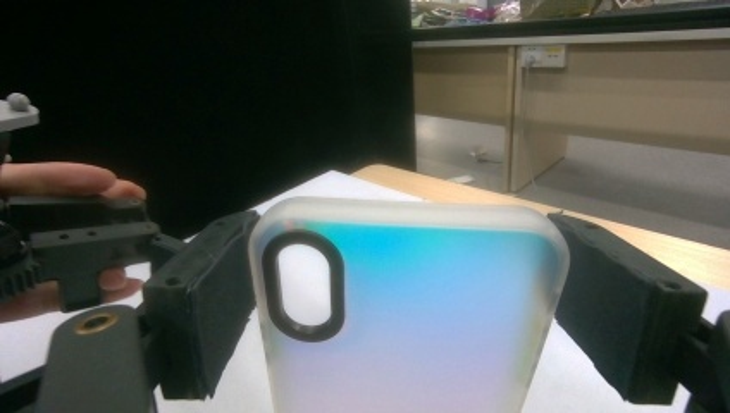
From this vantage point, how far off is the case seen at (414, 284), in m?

0.08

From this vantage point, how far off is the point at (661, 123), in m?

1.29

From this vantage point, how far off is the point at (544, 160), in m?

1.89

